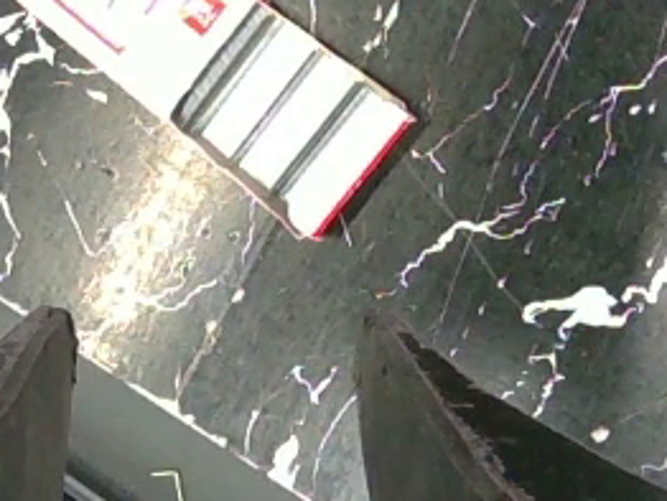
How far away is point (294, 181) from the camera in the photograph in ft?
0.804

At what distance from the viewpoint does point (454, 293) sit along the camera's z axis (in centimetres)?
24.6

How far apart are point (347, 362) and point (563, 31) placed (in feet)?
0.312

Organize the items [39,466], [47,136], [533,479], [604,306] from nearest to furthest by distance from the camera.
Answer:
1. [533,479]
2. [39,466]
3. [604,306]
4. [47,136]

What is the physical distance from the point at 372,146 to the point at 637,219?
0.206 ft

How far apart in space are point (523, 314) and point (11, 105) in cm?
14.6

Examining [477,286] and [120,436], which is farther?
[120,436]

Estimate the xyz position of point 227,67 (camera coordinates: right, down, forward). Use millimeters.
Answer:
(-26, -45, 244)

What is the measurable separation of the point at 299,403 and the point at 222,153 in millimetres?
66

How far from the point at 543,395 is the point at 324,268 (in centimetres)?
6.0

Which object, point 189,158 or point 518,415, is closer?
point 518,415

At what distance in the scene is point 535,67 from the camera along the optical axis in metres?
0.238

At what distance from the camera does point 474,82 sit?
24.1 cm

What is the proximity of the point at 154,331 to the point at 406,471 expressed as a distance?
16.2 cm

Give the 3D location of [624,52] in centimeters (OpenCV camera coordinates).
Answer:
(6.6, -4.6, 23.4)

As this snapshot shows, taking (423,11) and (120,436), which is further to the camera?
(120,436)

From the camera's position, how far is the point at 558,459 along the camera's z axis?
0.093 metres

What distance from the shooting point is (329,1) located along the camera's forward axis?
24.7cm

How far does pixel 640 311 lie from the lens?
23.8 cm

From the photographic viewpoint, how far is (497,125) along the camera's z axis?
241mm

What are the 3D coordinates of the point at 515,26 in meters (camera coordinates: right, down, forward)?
(0.042, -0.053, 0.238)

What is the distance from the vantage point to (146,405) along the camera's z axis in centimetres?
27.4

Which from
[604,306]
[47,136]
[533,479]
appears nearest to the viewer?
[533,479]
